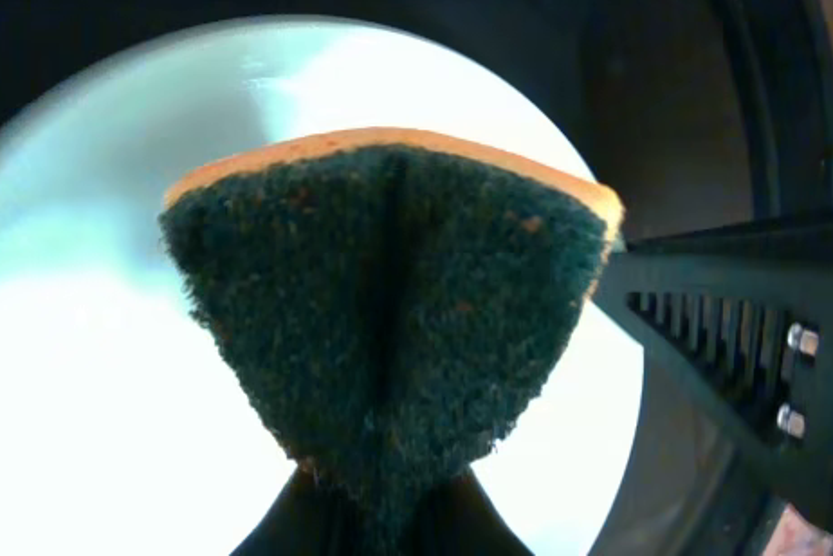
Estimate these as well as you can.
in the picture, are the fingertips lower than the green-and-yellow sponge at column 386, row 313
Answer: Yes.
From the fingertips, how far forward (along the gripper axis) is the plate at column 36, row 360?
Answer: Still 3.7 cm.
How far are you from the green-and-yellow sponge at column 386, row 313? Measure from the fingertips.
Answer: It's 3.5 cm.
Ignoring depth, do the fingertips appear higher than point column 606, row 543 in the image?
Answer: Yes.
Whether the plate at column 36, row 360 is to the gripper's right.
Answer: no
